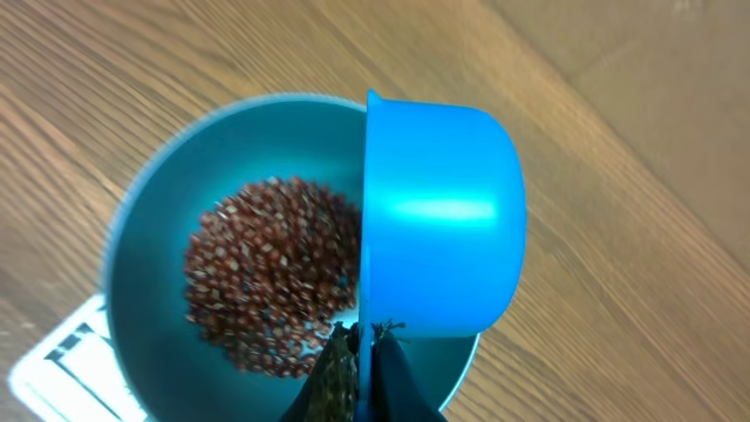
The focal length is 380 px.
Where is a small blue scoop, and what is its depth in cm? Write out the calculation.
Position in the image: (443, 218)
Edges: (362, 248), (523, 254)
Span in pixels = sqrt((523 - 362)^2 + (254 - 248)^2) = 161 px
Real span: about 4.3 cm
Distance = focal length * real span / span in pixels = 380 * 4.3 / 161 = 10.1 cm
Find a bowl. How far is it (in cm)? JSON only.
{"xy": [283, 135], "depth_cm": 20.2}
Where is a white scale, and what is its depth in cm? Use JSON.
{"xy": [66, 381], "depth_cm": 19.8}
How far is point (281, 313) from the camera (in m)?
0.21
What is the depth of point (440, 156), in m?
0.10
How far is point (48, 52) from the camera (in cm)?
24.6
